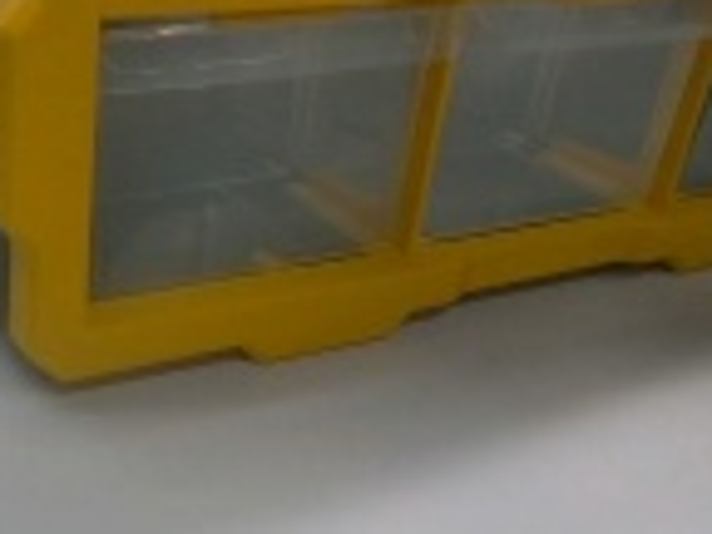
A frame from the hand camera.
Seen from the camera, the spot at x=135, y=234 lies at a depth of 304 mm.
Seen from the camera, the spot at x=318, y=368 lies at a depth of 341 mm.
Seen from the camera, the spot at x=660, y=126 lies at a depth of 426 mm.
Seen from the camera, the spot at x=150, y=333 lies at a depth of 305 mm.
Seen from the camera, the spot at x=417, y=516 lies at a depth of 283 mm.
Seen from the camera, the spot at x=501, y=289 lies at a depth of 412 mm.
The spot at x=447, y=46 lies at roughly 330 mm from the camera.
